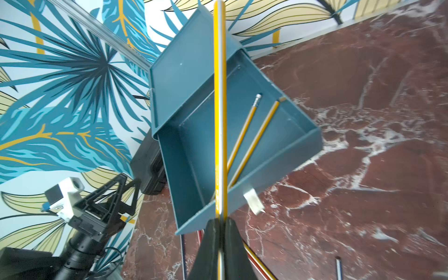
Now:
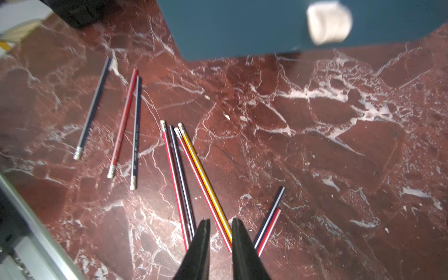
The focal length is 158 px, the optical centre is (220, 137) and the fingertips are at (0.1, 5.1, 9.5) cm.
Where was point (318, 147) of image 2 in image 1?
[348, 202]
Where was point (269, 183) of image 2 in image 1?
[324, 260]
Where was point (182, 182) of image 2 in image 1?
out of view
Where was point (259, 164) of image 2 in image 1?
[306, 243]
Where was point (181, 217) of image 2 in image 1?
out of view
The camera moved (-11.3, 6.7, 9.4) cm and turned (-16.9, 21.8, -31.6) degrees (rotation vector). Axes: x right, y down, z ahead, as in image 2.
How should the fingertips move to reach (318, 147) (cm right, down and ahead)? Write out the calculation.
Same point in image 1: (348, 202)
Lens distortion: small
With the camera's turn undone = (348, 202) rotated by (16.9, -21.8, 31.6) degrees = (237, 177)
Disparity in x = 237 − 318 = -81 px
Pixels from centre = 237 − 220 = 17 px
Depth = (focal length × move right − pixels from centre × move ahead) ÷ disparity = (158 × (-11.3) − 17 × 9.4) ÷ (-81) = (-1785.4 − 159.8) ÷ (-81) = -1945.2 ÷ (-81) = 24.0 cm
Right of the camera ≈ 15.0 cm
Down from the camera ≈ 1.4 cm
Offset = (right, down, depth) − fingertips = (15.0, 1.4, 24.0) − (0.1, 5.1, 9.5) = (14.9, -3.7, 14.5) cm
Between the fingers? no
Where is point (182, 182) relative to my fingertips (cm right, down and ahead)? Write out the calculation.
Same point in image 1: out of view, so can't triangulate
Depth ≈ 24.0 cm
Right of the camera ≈ -5.7 cm
Down from the camera ≈ 6.4 cm
Offset = (right, down, depth) − fingertips = (-5.7, 6.4, 24.0) − (0.1, 5.1, 9.5) = (-5.8, 1.3, 14.5) cm
Between the fingers? no
